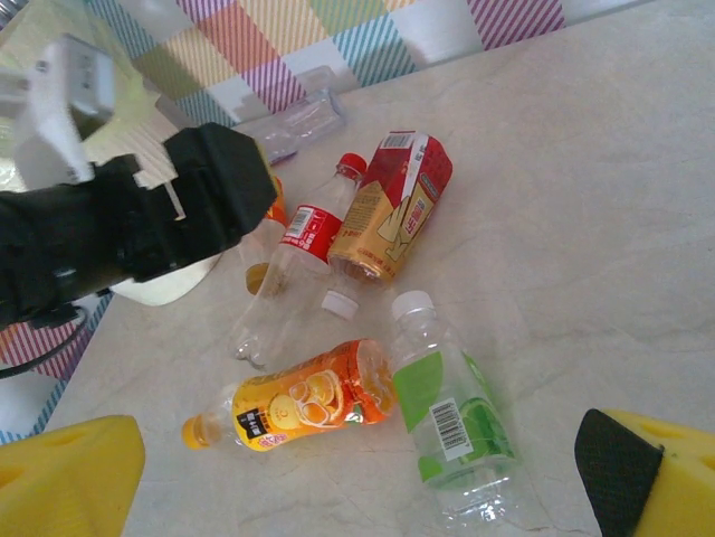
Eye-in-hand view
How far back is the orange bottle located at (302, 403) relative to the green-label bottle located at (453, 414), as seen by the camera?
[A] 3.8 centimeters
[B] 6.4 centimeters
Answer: B
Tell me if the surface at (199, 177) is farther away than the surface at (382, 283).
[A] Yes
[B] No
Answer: B
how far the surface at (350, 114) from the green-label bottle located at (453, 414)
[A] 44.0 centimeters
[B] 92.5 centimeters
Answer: A
